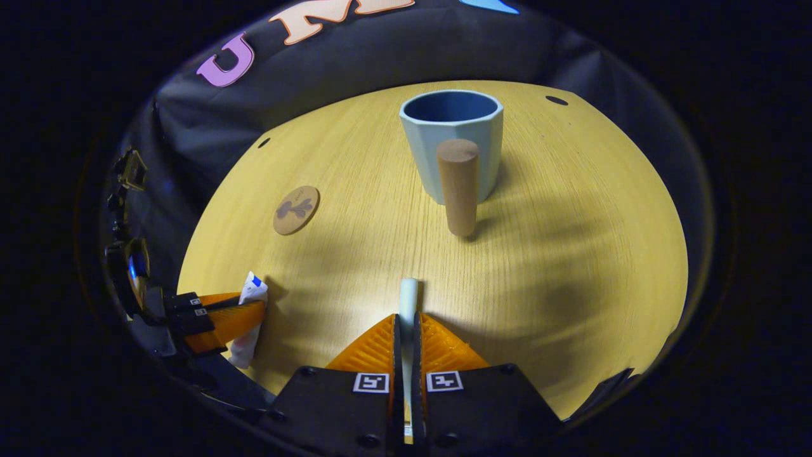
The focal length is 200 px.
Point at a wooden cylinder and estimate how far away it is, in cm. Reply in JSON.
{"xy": [458, 151], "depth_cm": 9.1}
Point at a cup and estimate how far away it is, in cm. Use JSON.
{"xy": [446, 115], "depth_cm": 16.4}
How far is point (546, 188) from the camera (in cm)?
17.9
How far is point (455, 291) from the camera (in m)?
0.157
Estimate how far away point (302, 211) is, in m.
0.249
